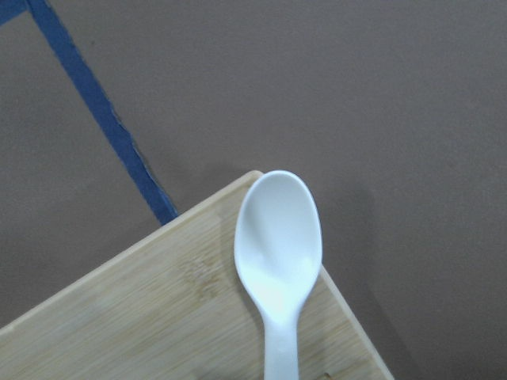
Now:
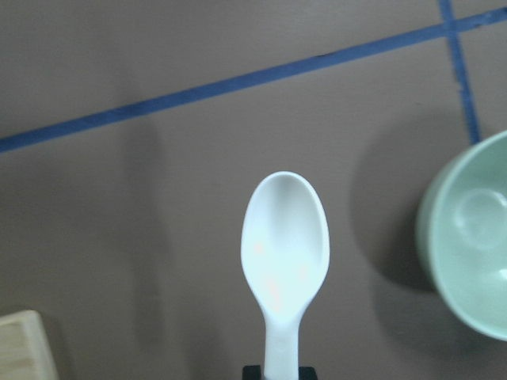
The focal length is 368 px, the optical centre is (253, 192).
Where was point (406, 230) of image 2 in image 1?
out of view
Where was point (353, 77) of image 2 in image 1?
out of view
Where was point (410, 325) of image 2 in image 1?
out of view
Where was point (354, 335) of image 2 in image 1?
out of view
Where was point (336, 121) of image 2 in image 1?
out of view
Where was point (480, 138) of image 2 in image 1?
out of view
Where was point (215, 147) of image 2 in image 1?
out of view
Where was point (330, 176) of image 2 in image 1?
out of view
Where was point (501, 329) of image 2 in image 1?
out of view
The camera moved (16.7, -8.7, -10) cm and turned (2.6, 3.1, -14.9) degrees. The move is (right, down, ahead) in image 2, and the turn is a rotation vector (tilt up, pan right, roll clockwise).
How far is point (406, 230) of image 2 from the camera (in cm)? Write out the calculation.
In image 1: out of view, so can't triangulate
Estimated depth: about 27.8 cm
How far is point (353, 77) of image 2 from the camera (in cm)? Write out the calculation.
In image 1: out of view, so can't triangulate
Estimated depth: about 27.1 cm
